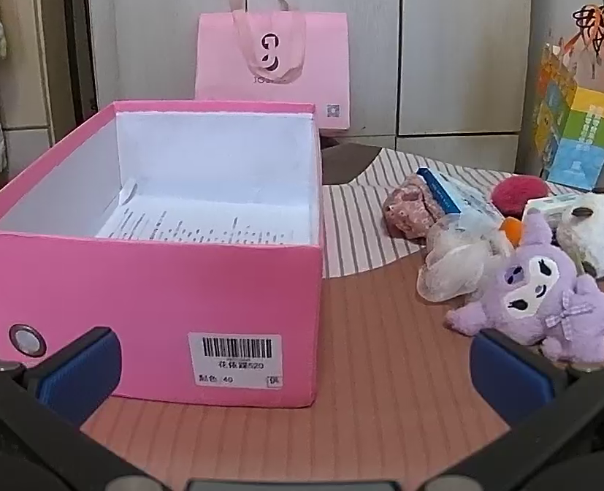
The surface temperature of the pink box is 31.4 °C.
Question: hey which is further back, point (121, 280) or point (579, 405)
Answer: Point (121, 280).

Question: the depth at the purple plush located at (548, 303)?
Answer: 35.2 cm.

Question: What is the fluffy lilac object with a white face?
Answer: It is a plush toy.

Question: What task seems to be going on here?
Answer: A gripper seems to be about to put the small items into the open box.

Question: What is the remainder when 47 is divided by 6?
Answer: 5

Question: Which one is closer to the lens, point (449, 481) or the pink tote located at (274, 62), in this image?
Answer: Point (449, 481).

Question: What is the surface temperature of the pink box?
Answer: 31.4 °C

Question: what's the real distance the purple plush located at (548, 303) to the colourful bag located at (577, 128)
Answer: 66.8 cm.

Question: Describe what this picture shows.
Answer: An open pink box with a white interior stands beside a pile of soft toys and small items, with a pink bag behind it and two dark gripper jaws in the foreground.

